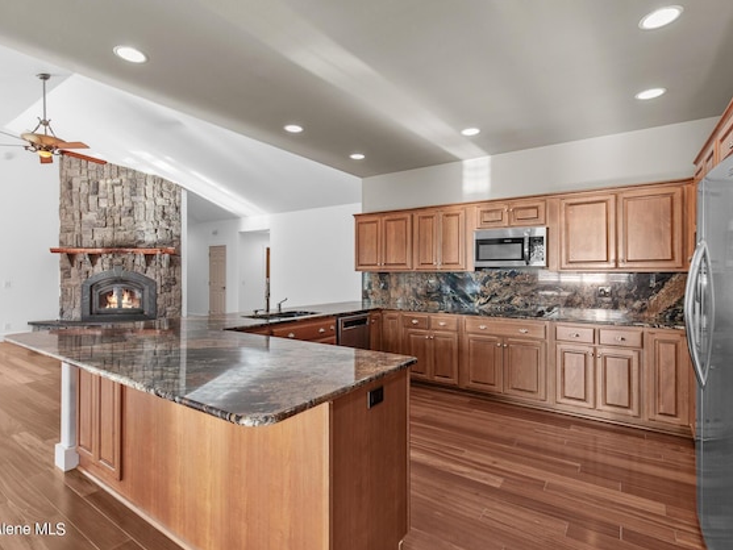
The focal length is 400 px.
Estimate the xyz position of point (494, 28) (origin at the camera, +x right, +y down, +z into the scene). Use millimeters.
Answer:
(681, -1323, 2179)

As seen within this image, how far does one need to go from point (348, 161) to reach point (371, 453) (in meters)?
3.76

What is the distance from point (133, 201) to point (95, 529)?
7.89m

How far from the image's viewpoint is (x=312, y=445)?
1444 mm

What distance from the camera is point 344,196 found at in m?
7.77

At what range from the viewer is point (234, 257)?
1064 cm

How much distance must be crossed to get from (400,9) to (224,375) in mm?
1916

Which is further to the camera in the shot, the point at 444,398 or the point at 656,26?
the point at 444,398

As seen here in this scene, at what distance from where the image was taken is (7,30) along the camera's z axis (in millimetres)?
2147

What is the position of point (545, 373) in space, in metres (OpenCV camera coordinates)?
(1.66, 0.91, 3.82)

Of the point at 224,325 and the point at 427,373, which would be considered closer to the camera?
the point at 224,325

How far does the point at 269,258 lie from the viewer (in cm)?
929

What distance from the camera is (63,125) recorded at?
7.06m

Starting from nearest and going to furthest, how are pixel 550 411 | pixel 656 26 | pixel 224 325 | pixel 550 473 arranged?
1. pixel 656 26
2. pixel 550 473
3. pixel 224 325
4. pixel 550 411

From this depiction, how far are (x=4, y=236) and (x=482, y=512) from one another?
29.3ft

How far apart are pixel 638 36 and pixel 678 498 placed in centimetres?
263

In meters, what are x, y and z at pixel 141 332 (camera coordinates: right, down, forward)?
(-1.55, 0.39, 2.72)

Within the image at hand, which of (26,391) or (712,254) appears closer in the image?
(712,254)

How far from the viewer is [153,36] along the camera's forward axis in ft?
7.17

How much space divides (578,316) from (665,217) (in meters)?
1.13

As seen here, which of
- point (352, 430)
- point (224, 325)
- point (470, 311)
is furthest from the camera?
point (470, 311)

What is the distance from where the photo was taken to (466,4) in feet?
6.46

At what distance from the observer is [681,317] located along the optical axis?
361 centimetres
